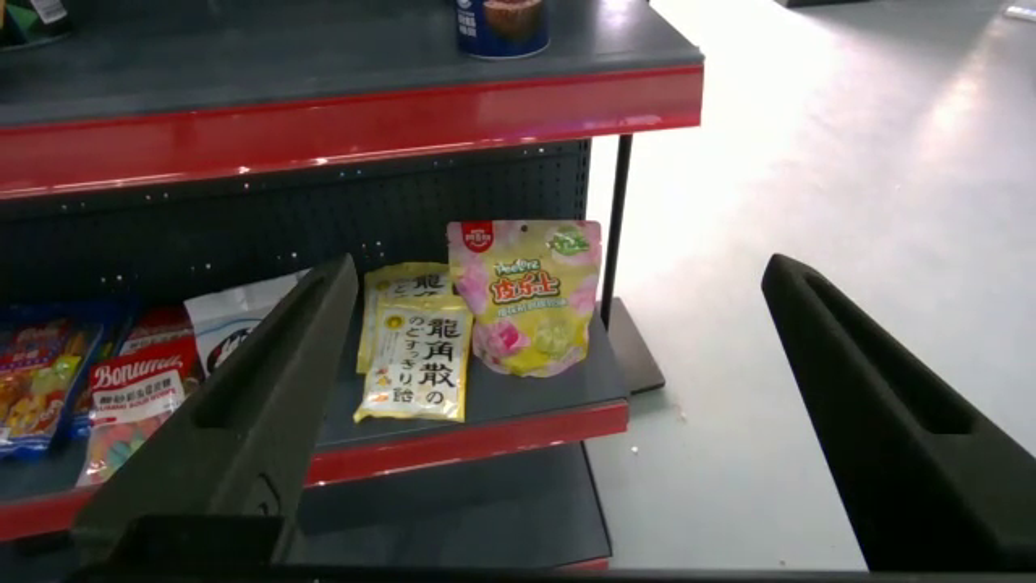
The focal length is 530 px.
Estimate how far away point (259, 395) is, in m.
0.083
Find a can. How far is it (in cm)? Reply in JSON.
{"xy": [505, 41], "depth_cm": 34.5}
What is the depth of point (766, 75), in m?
2.358
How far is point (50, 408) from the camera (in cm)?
62.8
